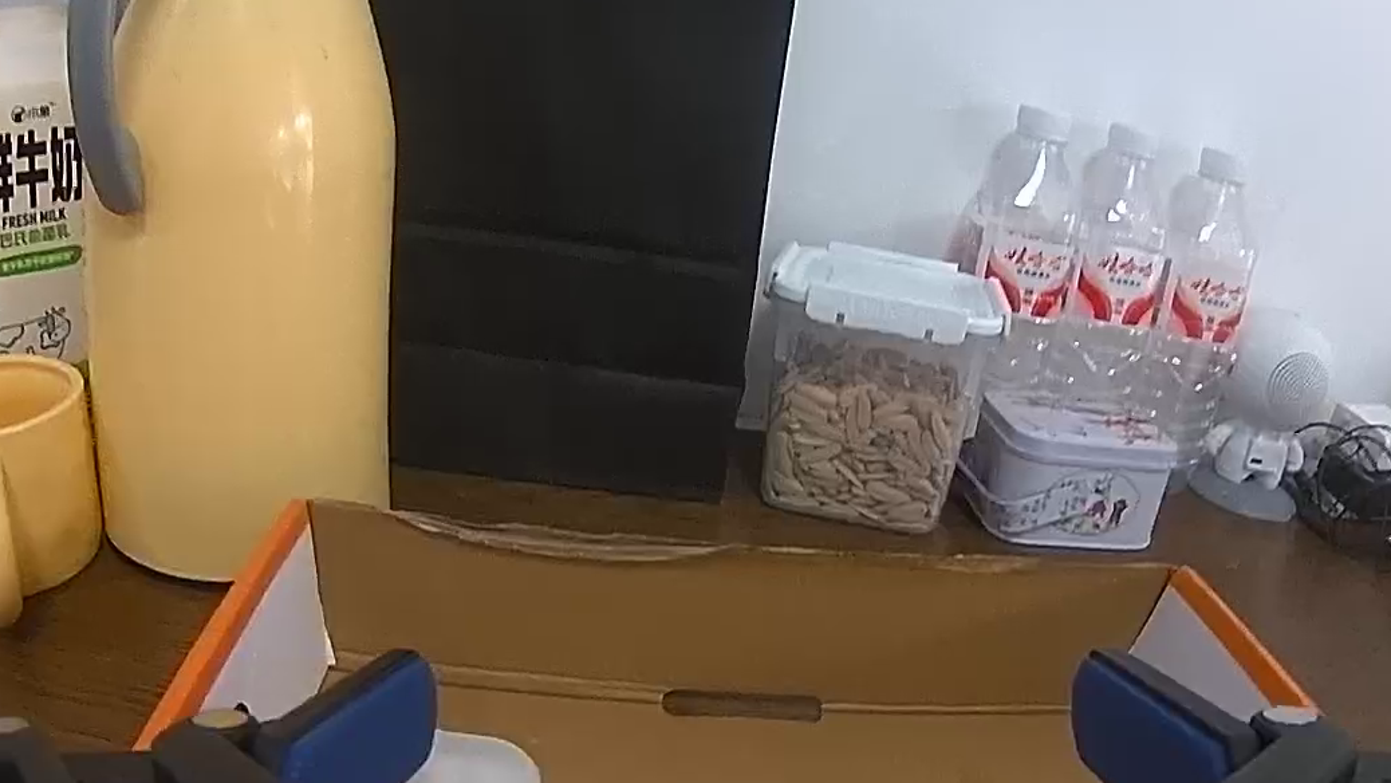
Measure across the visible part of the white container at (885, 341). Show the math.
Physical size ~ 10.4 cm
Edge pixels: (775, 370), (977, 406)
Apparent size = sqrt((977 - 775)**2 + (406 - 370)**2) = 205 px
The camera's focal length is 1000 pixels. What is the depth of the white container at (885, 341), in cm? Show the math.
Depth = focal length * physical size / apparent size = 1000 * 10.4 / 205 = 50.7 cm
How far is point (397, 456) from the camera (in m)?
0.52
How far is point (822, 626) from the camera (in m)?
0.36
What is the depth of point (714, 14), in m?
0.45
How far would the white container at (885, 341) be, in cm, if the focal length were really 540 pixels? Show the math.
Depth = focal length * physical size / apparent size = 540 * 10.4 / 205 = 27.4 cm
